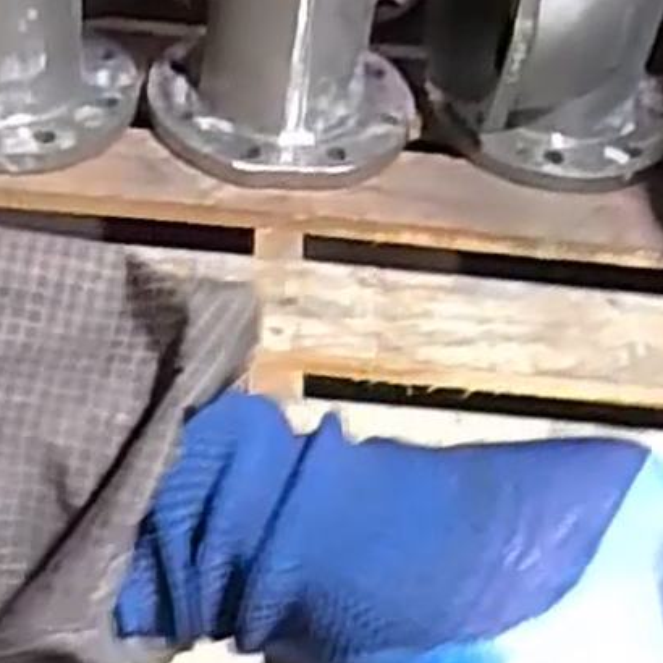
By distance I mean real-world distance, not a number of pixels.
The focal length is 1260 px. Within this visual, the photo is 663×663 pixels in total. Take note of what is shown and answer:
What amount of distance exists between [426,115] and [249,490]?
881 mm

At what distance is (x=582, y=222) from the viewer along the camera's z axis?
3.305 feet

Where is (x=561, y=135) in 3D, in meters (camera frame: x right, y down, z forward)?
(0.181, -0.154, 1.035)

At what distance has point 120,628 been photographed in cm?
25.3

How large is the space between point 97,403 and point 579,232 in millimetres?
789

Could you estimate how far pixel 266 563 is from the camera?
0.246 metres

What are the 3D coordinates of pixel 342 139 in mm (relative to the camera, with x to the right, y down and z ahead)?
(7, -149, 1013)

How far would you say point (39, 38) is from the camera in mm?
938

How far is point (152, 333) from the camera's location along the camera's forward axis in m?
0.261

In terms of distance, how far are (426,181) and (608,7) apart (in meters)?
0.182

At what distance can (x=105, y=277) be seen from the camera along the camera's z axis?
0.881 ft

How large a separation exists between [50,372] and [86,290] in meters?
0.020

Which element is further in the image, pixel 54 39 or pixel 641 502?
pixel 54 39

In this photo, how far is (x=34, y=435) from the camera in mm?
253

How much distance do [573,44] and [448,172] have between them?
0.132m

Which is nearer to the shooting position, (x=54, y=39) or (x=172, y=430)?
(x=172, y=430)

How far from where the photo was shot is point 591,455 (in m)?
0.260

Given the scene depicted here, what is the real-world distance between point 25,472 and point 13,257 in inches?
1.84

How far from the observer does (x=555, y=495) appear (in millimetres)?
253

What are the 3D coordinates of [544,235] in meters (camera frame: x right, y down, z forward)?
(0.163, -0.073, 1.000)
